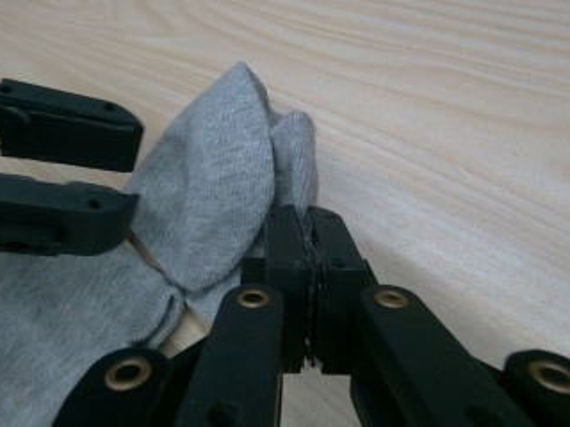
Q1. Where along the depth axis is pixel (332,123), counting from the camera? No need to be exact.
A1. ~16 cm.

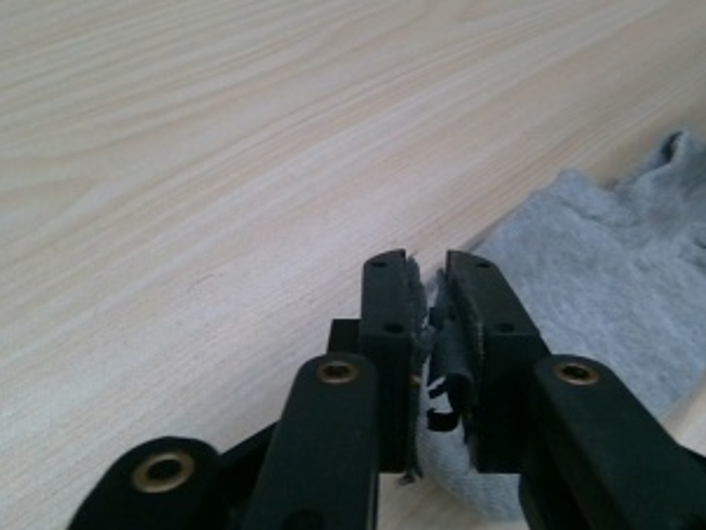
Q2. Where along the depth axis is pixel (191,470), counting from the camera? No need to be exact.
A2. ~6 cm.

